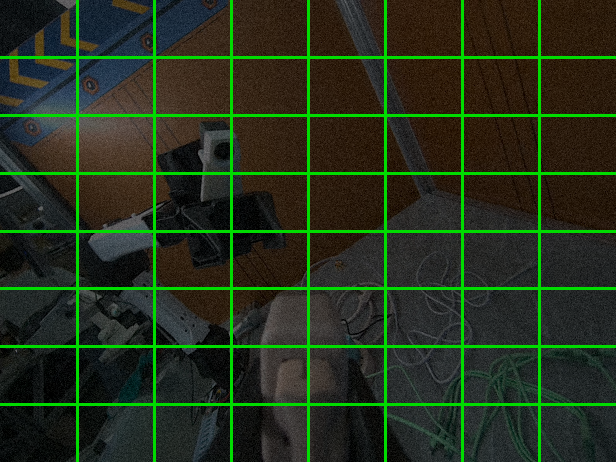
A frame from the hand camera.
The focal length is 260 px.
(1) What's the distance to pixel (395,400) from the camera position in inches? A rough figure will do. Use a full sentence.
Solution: The picture puts pixel (395,400) at a depth of 16 inches.
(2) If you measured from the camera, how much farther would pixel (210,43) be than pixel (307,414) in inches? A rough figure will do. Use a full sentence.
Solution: Behind pixel (307,414), at a greater camera distance, sits pixel (210,43), by 25 inches.
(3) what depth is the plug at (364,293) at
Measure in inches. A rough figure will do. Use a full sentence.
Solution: Along the camera's viewing axis, the plug at (364,293) is 24 inches out.
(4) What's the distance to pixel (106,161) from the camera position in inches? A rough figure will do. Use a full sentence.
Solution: In this image, the depth of pixel (106,161) is roughly 30 inches.
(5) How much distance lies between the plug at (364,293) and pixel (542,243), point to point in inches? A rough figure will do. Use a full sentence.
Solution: The real-world distance between the plug at (364,293) and pixel (542,243) is approximately 14 inches.
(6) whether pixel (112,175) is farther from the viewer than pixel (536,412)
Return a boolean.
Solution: True
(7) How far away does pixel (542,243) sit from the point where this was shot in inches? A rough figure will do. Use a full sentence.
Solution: Looking through the camera, pixel (542,243) is about 19 inches away.
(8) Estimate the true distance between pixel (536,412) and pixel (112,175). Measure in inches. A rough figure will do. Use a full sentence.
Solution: A string stretched from pixel (536,412) to pixel (112,175) would measure 41 inches.
